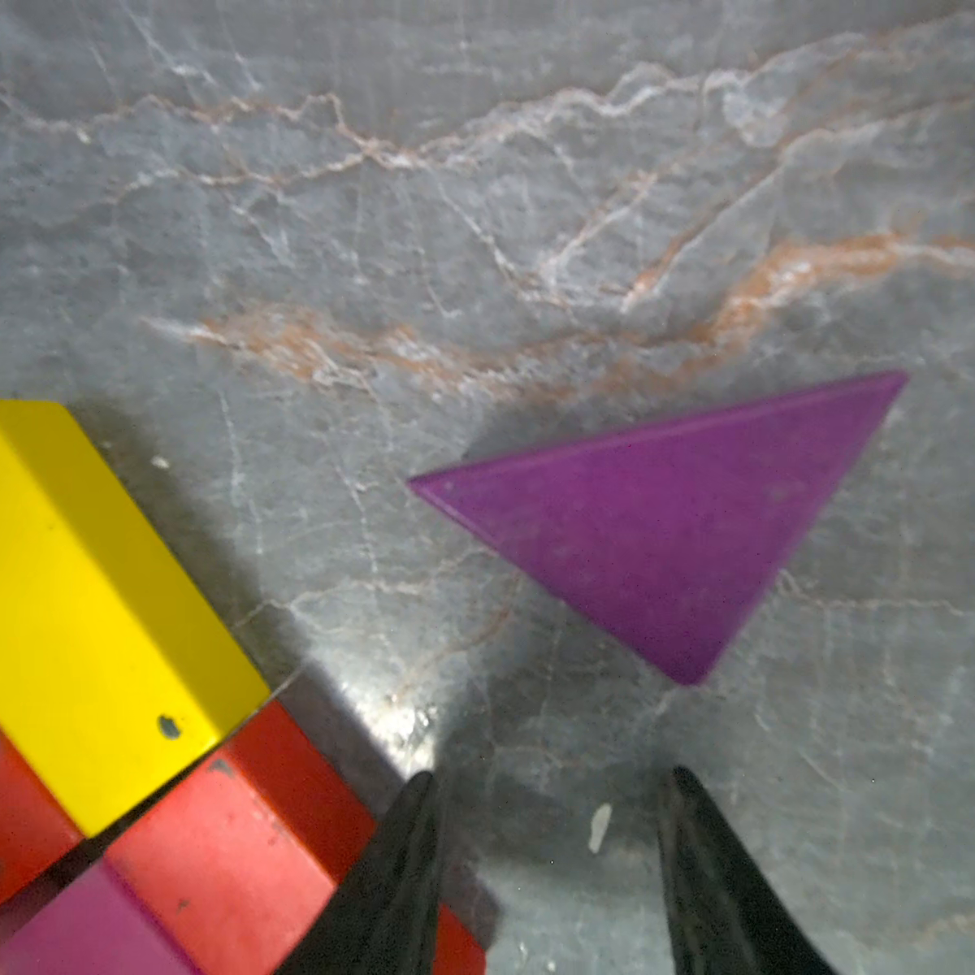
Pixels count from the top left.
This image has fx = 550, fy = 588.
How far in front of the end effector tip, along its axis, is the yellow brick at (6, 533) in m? 0.008 m.
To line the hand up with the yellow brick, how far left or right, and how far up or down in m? 0.084 m to the left, 0.044 m up.
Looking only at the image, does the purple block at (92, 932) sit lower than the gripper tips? Yes.
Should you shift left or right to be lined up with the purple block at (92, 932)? Left.
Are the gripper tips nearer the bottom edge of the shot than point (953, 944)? No.
